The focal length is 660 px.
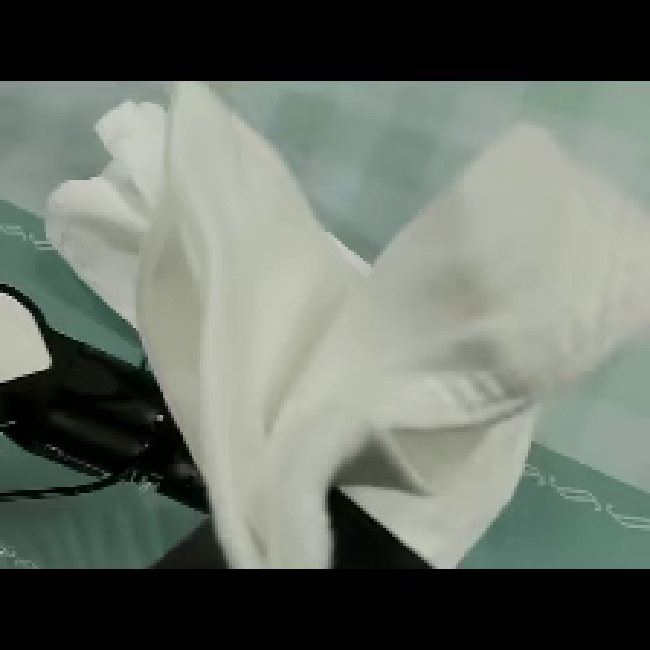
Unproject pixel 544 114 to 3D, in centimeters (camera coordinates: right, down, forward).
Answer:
(16.7, -15.7, 42.5)

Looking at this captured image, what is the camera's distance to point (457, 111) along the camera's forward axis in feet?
1.447

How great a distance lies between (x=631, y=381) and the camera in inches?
15.92

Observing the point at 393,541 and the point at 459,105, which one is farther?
the point at 459,105

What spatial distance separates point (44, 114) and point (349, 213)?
0.887 feet

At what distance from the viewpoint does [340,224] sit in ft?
1.503

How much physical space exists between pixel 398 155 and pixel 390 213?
0.040m

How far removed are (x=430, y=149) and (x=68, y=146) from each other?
0.936 ft

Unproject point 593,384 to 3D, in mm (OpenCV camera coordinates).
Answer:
(191, 14, 410)

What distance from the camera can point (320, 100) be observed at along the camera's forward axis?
1.537 feet

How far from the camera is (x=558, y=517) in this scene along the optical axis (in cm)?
41.0

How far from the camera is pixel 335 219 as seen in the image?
0.460 meters

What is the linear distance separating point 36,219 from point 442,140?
31.8cm

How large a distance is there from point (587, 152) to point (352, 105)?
156mm

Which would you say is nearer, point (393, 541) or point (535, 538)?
point (393, 541)

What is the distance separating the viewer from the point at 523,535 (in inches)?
16.27

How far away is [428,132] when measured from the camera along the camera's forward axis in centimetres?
44.6

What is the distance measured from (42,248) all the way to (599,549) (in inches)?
17.73

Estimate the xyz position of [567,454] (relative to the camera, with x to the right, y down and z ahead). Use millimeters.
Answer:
(176, 58, 412)

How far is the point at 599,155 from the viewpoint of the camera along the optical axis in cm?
41.3
